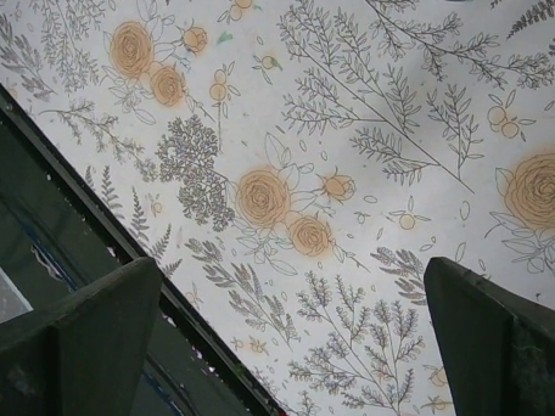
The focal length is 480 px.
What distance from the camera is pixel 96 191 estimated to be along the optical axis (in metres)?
0.392

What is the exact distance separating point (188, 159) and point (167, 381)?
18.6 centimetres

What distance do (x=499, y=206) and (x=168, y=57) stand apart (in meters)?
0.238

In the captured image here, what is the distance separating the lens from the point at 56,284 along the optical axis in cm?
43.0

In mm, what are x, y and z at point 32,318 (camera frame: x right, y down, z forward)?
(-50, 22, 98)

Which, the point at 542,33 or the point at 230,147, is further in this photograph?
the point at 230,147

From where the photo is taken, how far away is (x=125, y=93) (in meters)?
0.359

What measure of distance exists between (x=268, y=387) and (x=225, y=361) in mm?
38

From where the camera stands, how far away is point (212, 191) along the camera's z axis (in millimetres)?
341

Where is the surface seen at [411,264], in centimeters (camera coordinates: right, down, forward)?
(8.2, 3.4, 28.6)

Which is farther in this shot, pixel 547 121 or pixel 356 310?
pixel 356 310

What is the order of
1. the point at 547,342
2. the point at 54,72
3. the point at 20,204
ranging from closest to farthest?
the point at 547,342
the point at 54,72
the point at 20,204

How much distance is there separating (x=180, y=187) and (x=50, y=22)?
0.568 feet

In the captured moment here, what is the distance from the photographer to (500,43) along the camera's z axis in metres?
0.243

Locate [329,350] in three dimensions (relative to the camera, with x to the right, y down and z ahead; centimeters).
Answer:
(3.5, 9.7, 32.3)

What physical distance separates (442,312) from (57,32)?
0.370 m

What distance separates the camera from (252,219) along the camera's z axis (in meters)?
0.331

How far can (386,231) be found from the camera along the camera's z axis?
28.9 cm

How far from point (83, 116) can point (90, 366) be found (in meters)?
0.322

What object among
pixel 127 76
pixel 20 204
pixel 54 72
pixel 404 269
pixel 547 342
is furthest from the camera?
pixel 20 204

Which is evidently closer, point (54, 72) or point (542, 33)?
point (542, 33)

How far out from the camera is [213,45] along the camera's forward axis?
0.319m

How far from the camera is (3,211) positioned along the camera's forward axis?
445mm
